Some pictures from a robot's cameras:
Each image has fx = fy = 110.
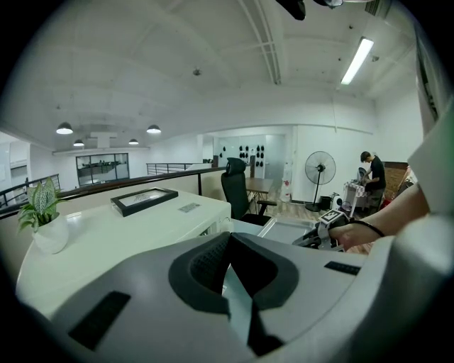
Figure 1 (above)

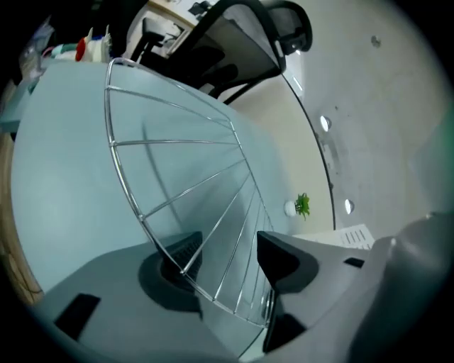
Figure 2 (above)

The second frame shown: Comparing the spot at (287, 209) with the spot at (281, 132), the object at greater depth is the spot at (281, 132).
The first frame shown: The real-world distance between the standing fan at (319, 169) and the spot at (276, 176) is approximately 2.50m.
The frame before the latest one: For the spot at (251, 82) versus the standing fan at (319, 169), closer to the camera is the standing fan at (319, 169).
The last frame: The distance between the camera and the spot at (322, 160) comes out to 0.50m.
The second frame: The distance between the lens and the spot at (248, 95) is 0.64m.
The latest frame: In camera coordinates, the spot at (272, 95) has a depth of 0.56m.
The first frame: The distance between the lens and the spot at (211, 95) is 3.09m.
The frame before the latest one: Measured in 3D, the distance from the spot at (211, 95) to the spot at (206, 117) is 0.82m.
